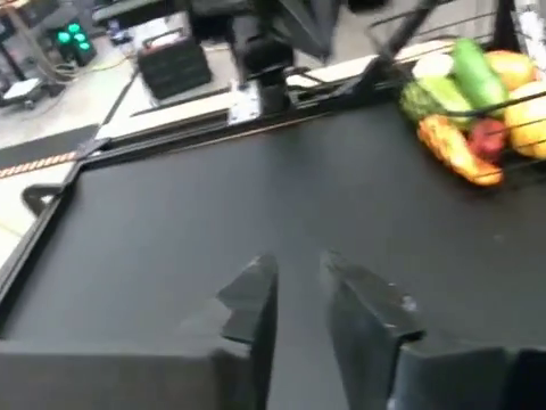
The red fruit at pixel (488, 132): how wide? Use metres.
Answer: About 0.038 metres, judging by the image.
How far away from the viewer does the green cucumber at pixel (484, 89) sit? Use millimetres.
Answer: I'd say 438 millimetres.
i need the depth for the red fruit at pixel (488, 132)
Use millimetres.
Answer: Depth: 410 millimetres.
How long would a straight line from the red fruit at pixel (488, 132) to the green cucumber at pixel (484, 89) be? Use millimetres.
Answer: They're about 66 millimetres apart.
